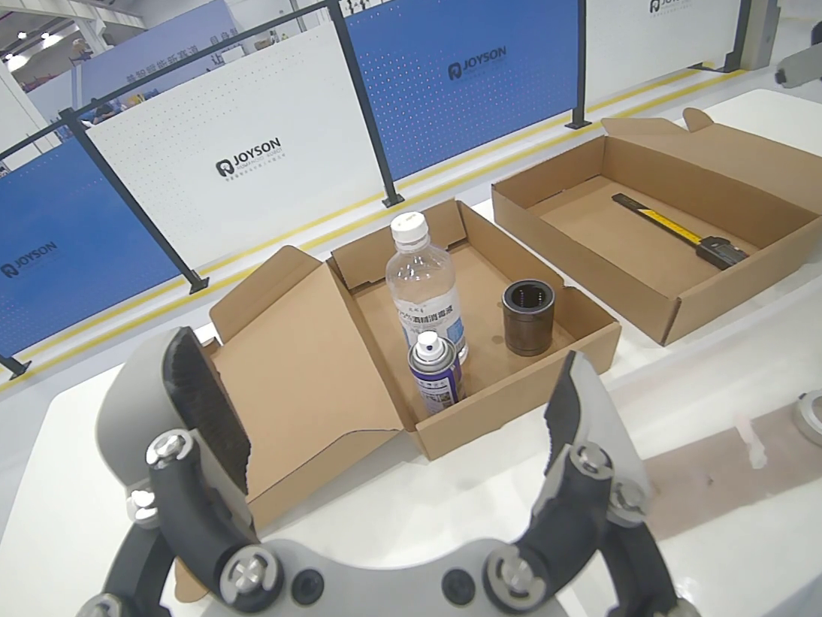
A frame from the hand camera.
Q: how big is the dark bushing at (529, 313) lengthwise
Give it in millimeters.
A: 82 mm
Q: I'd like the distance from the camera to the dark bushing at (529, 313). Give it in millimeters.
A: 349 mm
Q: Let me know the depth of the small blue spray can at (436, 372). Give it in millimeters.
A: 304 mm
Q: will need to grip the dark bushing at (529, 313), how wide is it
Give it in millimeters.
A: 48 mm
